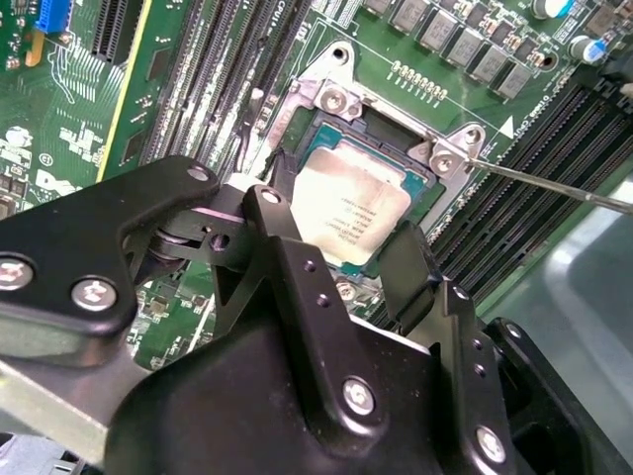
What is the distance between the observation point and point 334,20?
126mm

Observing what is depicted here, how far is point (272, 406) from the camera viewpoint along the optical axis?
2.47 inches

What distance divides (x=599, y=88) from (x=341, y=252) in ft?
0.341

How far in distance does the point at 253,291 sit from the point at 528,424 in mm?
79

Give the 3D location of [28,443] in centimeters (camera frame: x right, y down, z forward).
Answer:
(-16.2, 11.8, 21.9)

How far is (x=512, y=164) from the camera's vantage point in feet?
0.475

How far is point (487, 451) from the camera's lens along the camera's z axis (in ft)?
0.226

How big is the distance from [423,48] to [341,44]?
0.028 meters

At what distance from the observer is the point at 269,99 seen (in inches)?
5.44

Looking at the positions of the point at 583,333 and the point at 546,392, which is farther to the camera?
the point at 583,333

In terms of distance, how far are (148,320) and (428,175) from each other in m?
0.152

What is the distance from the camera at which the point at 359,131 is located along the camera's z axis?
0.141 m

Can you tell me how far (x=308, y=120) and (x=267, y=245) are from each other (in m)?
0.066

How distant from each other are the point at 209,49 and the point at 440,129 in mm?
86

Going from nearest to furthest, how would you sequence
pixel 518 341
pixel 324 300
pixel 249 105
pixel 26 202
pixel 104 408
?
pixel 104 408 → pixel 324 300 → pixel 518 341 → pixel 249 105 → pixel 26 202

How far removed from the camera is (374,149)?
14.3 centimetres

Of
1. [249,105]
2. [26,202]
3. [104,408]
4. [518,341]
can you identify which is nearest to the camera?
[104,408]

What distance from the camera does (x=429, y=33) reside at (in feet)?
0.399

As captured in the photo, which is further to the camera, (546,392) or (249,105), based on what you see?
(249,105)

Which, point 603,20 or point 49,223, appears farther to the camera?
point 603,20

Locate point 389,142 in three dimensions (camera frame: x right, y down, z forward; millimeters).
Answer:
(27, -34, 145)

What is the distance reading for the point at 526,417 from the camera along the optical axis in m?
0.102

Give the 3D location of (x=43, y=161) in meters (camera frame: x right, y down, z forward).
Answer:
(-0.108, -0.029, 0.154)
